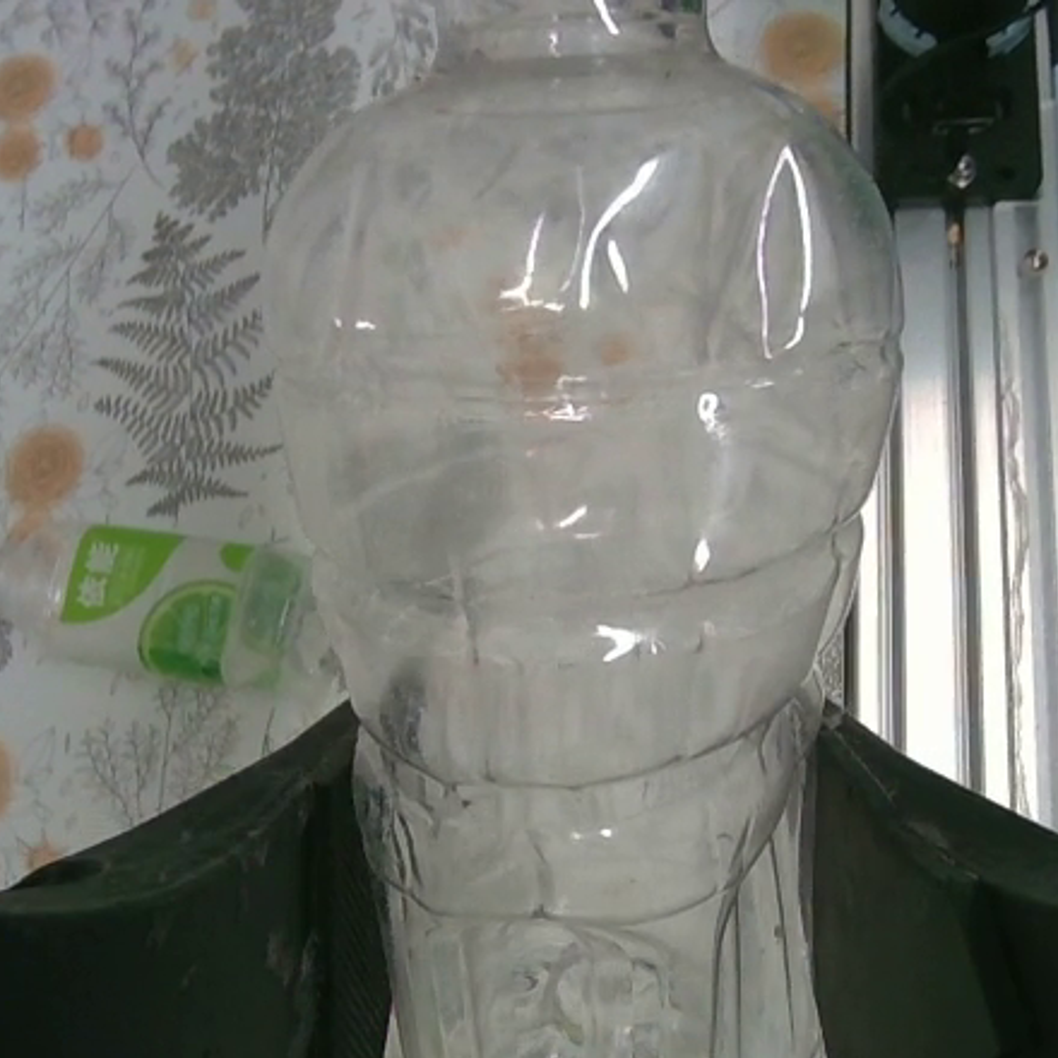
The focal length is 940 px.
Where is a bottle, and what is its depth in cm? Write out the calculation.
Location: (198, 611)
Edges: (134, 671), (155, 533)
Size in the image = √((155 - 134)² + (671 - 533)²) = 140 px
Real size ≈ 5.5 cm
Distance = focal length · real size / size in the image = 940 · 5.5 / 140 = 36.9 cm
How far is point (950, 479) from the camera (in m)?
0.392
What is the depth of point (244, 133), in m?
0.470
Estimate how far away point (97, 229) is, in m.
0.469
